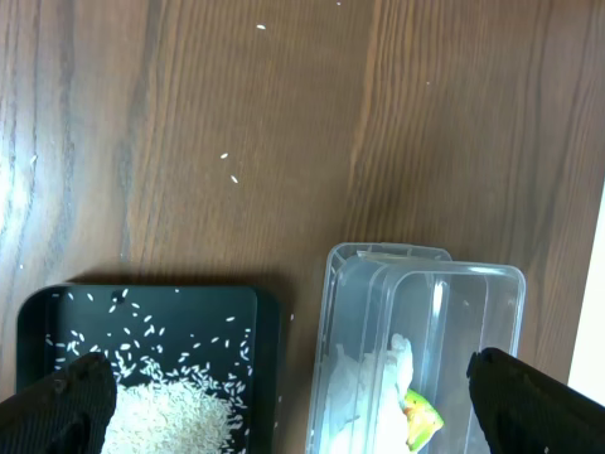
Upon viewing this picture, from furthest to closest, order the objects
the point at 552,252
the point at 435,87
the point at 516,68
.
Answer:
the point at 552,252 → the point at 516,68 → the point at 435,87

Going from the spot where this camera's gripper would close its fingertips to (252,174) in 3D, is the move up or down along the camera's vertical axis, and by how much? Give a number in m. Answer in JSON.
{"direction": "up", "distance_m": 0.080}

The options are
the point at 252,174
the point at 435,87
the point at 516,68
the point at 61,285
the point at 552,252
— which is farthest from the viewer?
the point at 552,252

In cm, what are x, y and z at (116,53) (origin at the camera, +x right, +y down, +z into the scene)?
(-14.4, -13.4, 31.0)

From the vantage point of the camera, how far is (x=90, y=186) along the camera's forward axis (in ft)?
1.023

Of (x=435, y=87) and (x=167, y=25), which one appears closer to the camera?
(x=167, y=25)

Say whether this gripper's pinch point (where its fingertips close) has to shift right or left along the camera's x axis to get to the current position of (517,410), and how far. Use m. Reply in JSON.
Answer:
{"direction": "right", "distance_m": 0.042}

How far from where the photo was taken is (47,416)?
73 mm

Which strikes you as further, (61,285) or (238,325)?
(238,325)

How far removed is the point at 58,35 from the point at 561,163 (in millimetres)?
530

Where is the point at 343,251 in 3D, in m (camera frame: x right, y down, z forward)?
(0.039, 0.023, 0.392)

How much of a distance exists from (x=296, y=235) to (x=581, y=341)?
1.337 feet

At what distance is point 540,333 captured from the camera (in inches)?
19.96

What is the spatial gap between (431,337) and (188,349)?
24.7 centimetres

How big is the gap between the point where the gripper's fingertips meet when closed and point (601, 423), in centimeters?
5.9

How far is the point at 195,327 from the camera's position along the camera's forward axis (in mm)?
349

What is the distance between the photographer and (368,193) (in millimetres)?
401

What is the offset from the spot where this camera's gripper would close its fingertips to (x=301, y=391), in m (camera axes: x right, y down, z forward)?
(0.003, 0.125, 0.300)

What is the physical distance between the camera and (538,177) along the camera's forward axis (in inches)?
18.94

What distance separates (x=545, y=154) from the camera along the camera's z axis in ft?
1.581

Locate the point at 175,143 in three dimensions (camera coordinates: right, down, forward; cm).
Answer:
(-10.4, -6.9, 33.2)

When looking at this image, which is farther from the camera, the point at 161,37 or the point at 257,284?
the point at 257,284

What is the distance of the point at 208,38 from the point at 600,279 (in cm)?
52.6

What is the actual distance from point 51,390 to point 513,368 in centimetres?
8.8

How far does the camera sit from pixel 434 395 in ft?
1.407

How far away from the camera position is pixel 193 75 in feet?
1.089

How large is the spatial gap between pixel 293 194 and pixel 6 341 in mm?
255
